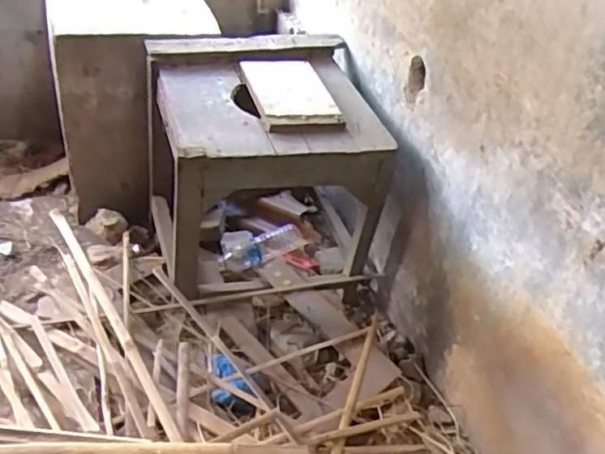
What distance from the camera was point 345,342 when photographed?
127.7 centimetres

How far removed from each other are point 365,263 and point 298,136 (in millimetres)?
363

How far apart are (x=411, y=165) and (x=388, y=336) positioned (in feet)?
1.252

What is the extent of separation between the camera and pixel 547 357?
37.92 inches

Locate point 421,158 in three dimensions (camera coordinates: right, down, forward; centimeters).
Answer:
(23.1, -13.3, 122.1)

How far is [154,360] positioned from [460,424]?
58.9 centimetres

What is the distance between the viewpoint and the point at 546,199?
2.997 ft

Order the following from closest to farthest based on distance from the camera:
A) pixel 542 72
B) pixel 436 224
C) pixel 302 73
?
1. pixel 542 72
2. pixel 436 224
3. pixel 302 73

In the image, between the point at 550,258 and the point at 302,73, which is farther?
the point at 302,73

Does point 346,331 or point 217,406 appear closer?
point 217,406

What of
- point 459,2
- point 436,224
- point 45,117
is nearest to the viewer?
point 459,2

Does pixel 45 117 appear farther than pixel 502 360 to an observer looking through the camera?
Yes

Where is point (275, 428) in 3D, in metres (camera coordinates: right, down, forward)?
(-0.048, 0.358, 1.114)

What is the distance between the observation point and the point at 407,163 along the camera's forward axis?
123.8 cm

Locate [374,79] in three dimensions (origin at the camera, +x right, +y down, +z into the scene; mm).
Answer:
(154, -316, 1345)

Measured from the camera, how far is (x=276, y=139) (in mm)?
1148

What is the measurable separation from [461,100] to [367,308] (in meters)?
0.552

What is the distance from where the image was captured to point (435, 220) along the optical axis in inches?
47.25

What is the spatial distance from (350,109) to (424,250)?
319 millimetres

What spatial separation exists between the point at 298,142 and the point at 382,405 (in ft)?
1.697

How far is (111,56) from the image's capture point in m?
1.332

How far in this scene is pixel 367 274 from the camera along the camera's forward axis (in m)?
1.386

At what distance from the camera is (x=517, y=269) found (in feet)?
3.296
